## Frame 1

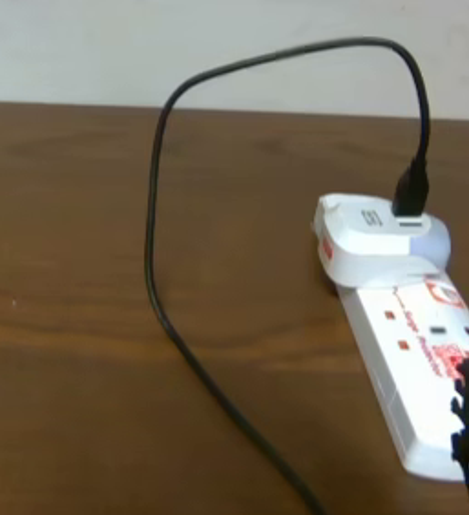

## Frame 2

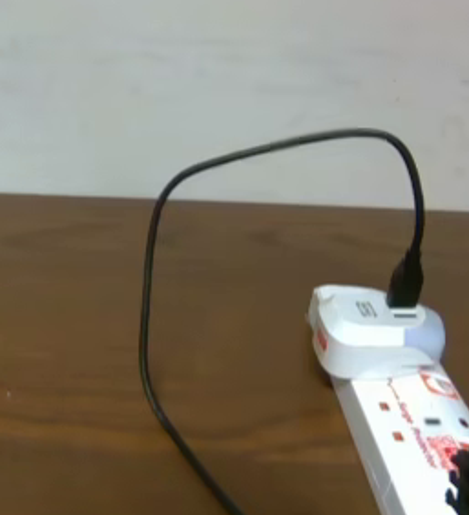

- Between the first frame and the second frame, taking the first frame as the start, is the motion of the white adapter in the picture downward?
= yes
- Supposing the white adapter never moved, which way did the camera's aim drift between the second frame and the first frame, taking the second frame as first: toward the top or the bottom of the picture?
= the bottom
